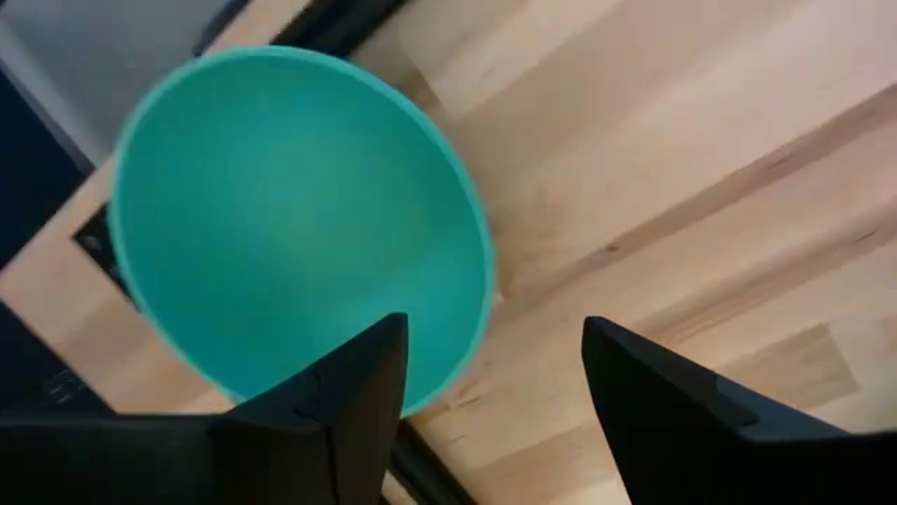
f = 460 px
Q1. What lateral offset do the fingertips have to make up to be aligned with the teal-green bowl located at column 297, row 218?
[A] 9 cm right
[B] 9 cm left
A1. [B] 9 cm left

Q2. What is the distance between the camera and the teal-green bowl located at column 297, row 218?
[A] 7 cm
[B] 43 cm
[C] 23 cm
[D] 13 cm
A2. [C] 23 cm

